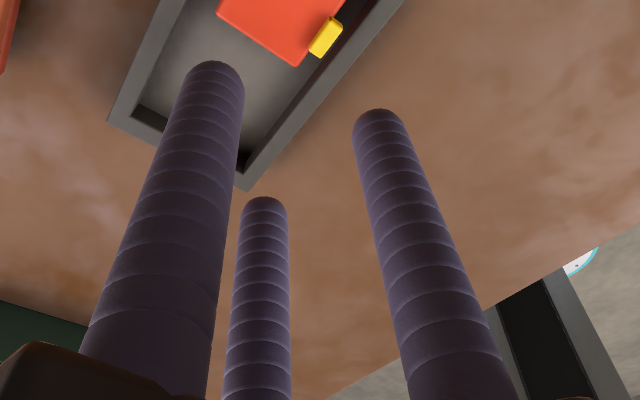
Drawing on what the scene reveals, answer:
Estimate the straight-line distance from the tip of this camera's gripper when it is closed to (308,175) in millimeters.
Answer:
92

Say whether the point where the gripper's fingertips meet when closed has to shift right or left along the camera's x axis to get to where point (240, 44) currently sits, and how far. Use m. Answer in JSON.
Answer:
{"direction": "left", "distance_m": 0.022}

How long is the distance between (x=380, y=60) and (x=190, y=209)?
141mm

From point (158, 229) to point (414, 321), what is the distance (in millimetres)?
46

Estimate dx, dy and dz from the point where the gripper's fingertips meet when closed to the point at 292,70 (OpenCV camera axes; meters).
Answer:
(-0.001, -0.036, 0.044)

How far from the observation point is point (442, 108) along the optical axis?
20.2 cm

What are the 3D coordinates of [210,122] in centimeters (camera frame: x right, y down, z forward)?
(-2.3, -1.7, 9.1)

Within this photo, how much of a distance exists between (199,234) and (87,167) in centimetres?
19.3

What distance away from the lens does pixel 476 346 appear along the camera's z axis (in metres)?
0.069

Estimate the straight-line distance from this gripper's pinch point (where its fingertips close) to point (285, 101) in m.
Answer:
0.060

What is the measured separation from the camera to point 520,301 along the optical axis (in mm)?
972

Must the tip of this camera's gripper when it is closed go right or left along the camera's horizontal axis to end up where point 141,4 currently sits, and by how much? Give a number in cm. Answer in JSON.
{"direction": "left", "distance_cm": 6.1}

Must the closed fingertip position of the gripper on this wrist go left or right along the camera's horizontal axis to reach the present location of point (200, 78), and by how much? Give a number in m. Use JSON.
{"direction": "left", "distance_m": 0.019}

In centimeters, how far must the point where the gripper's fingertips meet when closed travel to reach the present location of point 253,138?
7.2

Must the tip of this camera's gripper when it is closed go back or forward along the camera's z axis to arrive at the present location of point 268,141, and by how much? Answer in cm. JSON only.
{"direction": "forward", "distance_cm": 5.6}

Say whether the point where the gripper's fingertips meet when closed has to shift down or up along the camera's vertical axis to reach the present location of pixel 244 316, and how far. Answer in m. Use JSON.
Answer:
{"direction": "down", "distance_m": 0.050}

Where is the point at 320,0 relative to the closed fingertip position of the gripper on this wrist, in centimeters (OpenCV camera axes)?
(1.1, -5.0, 0.9)

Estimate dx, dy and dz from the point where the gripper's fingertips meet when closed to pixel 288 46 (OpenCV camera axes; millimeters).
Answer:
(-1, -38, 21)

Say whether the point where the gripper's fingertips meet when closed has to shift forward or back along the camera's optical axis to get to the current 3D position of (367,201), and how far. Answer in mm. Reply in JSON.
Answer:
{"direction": "back", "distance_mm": 33}

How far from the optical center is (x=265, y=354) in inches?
4.06
